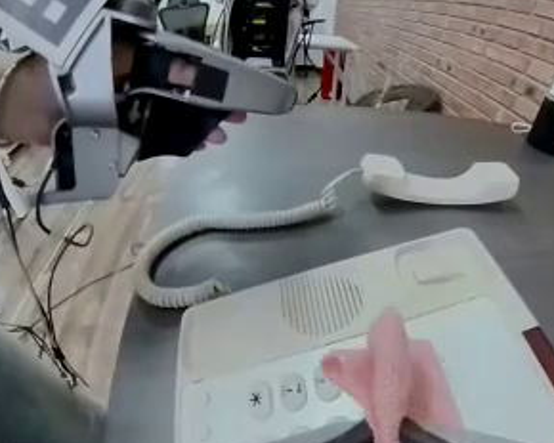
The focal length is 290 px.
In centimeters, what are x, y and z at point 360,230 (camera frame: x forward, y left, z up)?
(28.1, -8.1, -0.7)

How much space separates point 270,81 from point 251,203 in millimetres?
165

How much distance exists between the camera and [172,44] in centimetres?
15.3

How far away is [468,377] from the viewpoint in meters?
0.098

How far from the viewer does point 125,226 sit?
166.9 cm

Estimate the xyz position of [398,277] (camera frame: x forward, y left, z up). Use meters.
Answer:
(0.159, -0.071, -0.033)

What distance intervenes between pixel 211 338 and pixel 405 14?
1.934 metres

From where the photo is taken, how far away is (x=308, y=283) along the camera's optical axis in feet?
0.587

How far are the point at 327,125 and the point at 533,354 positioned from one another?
49.0 cm

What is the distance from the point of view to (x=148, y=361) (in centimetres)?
19.4

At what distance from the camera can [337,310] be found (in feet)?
0.513

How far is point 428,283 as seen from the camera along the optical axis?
14.7 cm

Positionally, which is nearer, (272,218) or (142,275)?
(142,275)

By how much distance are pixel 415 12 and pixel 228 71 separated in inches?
67.07

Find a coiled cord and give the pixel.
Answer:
(228, 224)

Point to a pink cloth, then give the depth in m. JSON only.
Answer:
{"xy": [388, 430], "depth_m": 0.080}

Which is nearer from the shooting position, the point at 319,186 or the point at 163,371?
the point at 163,371

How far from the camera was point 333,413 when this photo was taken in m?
0.114

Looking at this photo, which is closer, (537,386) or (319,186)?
(537,386)
